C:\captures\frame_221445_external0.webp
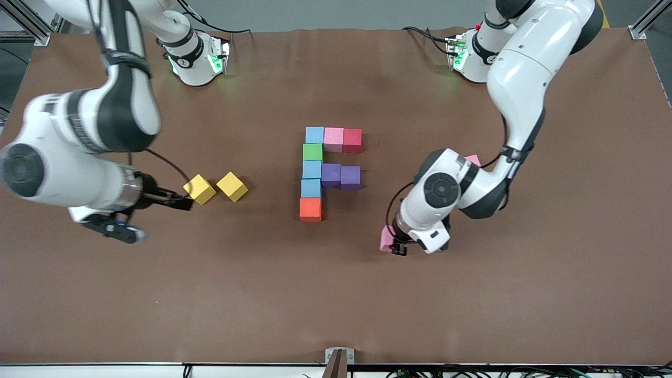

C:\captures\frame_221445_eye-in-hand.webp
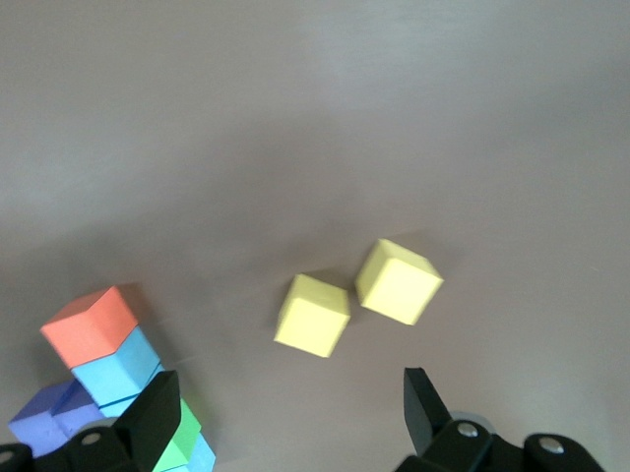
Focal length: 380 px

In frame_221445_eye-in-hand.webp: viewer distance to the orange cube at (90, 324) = 42.5 cm.
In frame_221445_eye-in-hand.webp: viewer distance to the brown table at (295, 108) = 39.7 cm.
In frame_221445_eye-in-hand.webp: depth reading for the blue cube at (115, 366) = 44.4 cm.
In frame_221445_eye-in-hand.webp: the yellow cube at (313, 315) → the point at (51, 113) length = 35.3 cm.
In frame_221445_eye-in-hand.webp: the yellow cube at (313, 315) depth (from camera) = 41.5 cm.
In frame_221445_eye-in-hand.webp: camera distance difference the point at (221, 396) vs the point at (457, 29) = 16.4 cm.
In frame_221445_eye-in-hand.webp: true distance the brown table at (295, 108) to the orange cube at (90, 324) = 33.1 cm.
